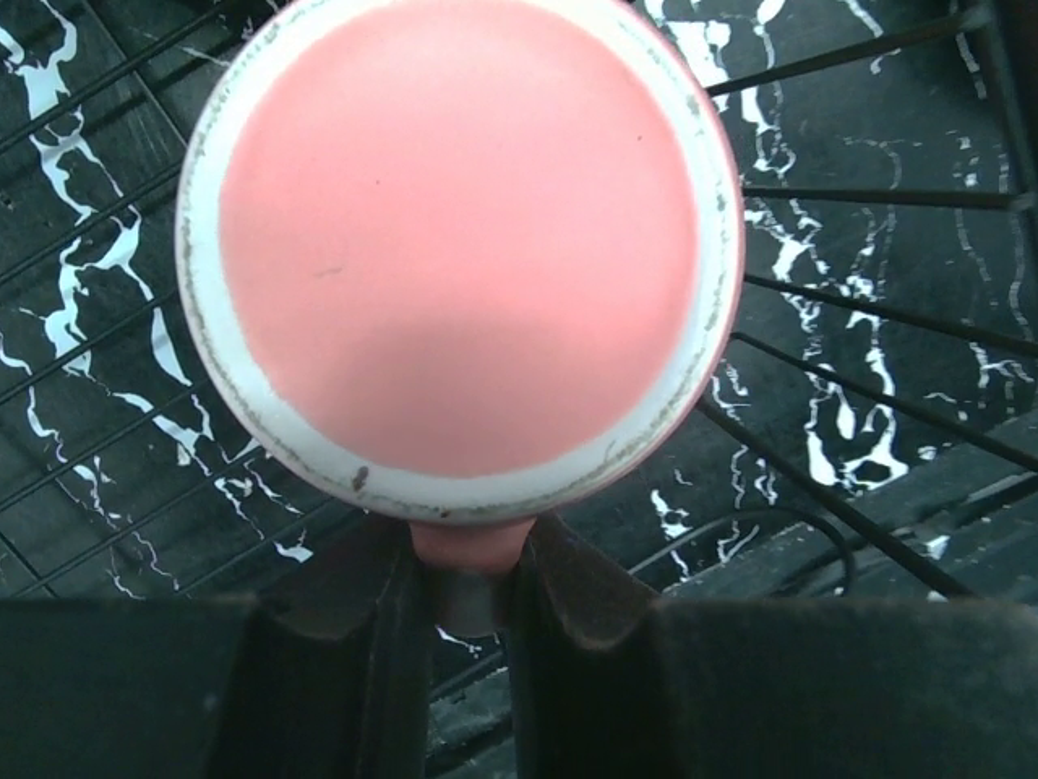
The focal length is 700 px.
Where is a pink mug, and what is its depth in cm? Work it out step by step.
Position in the image: (454, 244)
Opposite edges: (177, 262), (740, 262)
Size in the image = 740 - 177 = 563 px
Physical size ≈ 5.6 cm
Distance = focal length × physical size / size in the image = 700 × 5.6 / 563 = 7.0 cm
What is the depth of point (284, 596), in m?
0.080
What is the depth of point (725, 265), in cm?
6.8
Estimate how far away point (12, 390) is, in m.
0.218
